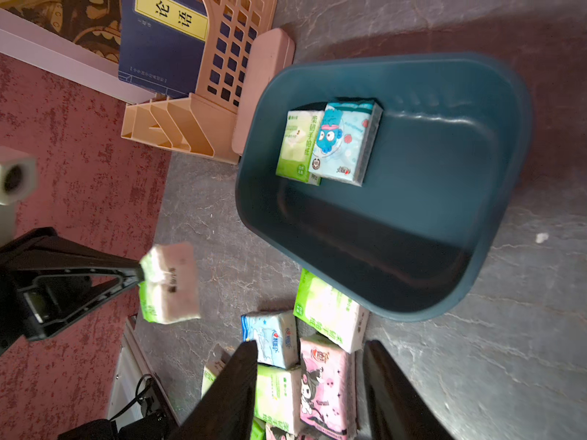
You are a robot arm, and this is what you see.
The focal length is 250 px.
Question: In the picture from the camera on the wrist, what's the up/down difference between the storage box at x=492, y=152 and the gripper's direction line? [millimetres]
Answer: 45 millimeters up

Question: I need the distance between the fingertips and the green packet at x=300, y=147. [millimetres]
Answer: 215 millimeters

Question: how far is the hand from the light blue packet at x=347, y=140 at the finger tips
[millimetres]
Answer: 187 millimeters

Question: In this picture, how far from the camera is the storage box? [millimetres]
Answer: 184 millimeters

Question: which way to nudge the arm for the storage box, left or right
Answer: right

